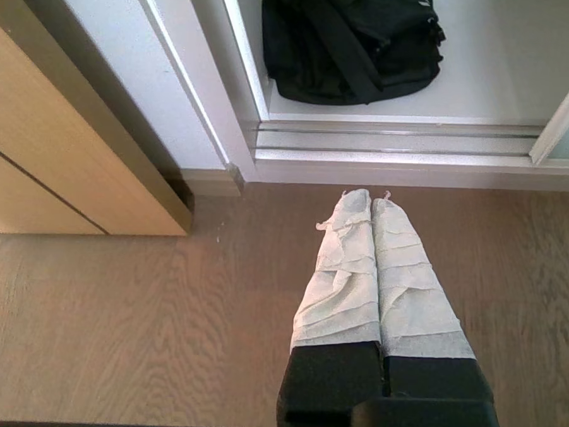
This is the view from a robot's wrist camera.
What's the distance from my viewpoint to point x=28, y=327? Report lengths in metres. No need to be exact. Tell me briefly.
The camera is separated from point x=28, y=327 by 0.77 m.
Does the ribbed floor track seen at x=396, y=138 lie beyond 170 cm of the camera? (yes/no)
No
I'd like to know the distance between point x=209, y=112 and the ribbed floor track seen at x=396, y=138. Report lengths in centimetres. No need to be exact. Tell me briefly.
Straight-line distance, point x=209, y=112 to the ribbed floor track seen at x=396, y=138: 35 cm.
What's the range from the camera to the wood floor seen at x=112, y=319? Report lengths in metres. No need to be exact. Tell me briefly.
From the viewpoint of this photo, the wood floor seen at x=112, y=319 is 0.76 m away.
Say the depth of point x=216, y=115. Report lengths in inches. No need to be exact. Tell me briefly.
From the lens, point x=216, y=115 is about 26 in away.
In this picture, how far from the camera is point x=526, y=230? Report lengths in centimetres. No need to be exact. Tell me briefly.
The camera sees point x=526, y=230 at a depth of 73 cm.
